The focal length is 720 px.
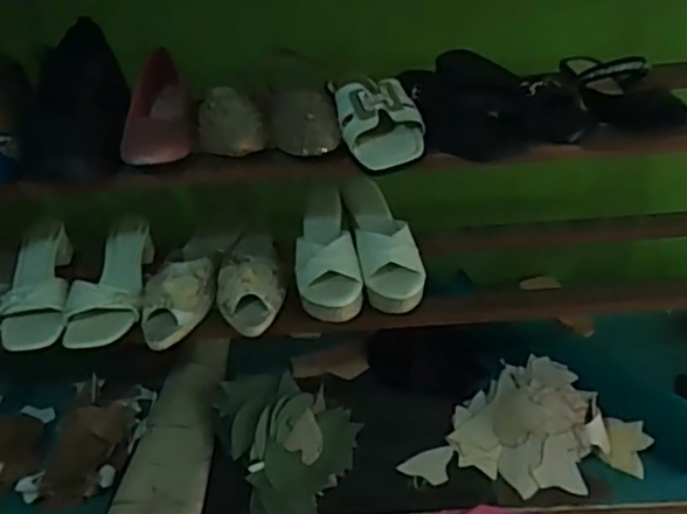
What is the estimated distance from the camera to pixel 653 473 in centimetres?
100.9

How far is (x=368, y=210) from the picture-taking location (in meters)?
0.986

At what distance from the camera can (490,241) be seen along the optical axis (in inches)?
42.57

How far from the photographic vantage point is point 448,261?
1310 mm

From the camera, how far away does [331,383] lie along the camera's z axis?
1.181 metres

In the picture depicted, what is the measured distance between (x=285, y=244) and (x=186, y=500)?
380 millimetres

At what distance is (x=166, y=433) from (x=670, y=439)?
71.4 centimetres

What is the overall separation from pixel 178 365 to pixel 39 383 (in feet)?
0.790

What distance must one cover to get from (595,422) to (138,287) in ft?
2.175

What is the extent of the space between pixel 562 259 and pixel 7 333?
93.1cm

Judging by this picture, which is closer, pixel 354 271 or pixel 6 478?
pixel 354 271

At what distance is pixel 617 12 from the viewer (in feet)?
3.395

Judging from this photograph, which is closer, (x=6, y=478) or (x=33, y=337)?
(x=33, y=337)

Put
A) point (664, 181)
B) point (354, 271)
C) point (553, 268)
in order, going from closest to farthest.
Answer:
point (354, 271)
point (664, 181)
point (553, 268)

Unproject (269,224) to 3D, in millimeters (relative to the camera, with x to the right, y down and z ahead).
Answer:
(-110, -47, 1068)

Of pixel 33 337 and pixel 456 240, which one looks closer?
pixel 33 337

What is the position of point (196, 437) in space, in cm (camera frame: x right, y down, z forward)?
(-21.2, 26.1, 104.7)

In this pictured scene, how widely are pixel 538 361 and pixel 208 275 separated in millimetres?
508

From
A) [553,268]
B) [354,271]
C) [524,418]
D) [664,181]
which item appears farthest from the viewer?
[553,268]

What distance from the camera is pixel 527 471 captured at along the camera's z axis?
1.011m

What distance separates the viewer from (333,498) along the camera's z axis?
0.990m

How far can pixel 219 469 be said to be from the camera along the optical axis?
3.339 feet

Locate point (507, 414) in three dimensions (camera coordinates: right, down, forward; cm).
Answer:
(23.9, 22.8, 105.1)
